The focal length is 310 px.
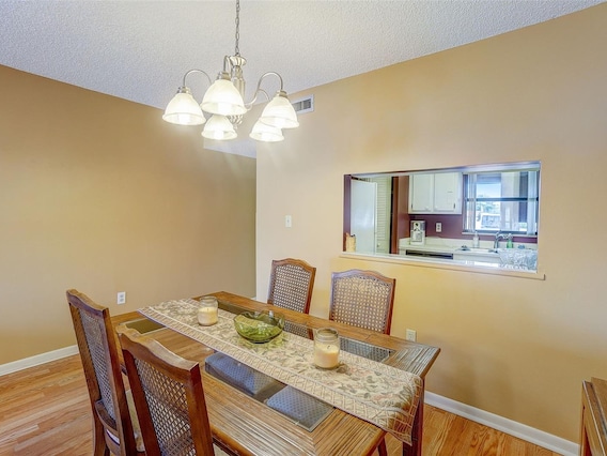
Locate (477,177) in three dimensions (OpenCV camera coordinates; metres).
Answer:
(2.10, -0.61, 3.65)

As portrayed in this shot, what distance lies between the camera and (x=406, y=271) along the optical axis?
2.26 m

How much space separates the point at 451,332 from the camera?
6.78ft

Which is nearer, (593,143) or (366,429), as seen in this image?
(366,429)

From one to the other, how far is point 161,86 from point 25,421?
8.73 ft

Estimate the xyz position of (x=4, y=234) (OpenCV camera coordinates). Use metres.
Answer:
(-2.37, 0.06, 2.57)

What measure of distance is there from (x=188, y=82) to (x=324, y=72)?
3.84 ft

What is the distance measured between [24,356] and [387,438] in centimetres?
297

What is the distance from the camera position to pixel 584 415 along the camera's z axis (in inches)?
39.4

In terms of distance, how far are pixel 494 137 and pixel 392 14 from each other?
96cm

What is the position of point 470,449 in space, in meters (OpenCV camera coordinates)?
(0.96, 1.26, 1.73)

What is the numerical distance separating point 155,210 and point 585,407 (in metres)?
3.62

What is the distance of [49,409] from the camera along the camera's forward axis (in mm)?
2163

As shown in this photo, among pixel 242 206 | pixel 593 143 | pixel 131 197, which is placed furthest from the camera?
pixel 242 206

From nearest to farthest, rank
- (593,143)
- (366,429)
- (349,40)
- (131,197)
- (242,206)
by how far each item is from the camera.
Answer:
(366,429) → (593,143) → (349,40) → (131,197) → (242,206)

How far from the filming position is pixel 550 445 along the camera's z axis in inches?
67.6

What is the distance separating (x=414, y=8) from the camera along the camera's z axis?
169 cm

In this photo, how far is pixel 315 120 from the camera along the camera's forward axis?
277cm

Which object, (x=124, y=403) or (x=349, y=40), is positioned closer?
(x=124, y=403)

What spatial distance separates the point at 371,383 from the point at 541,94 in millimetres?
1877

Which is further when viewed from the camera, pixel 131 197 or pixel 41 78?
pixel 131 197

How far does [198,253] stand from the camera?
384 centimetres

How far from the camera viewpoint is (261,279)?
10.7 ft
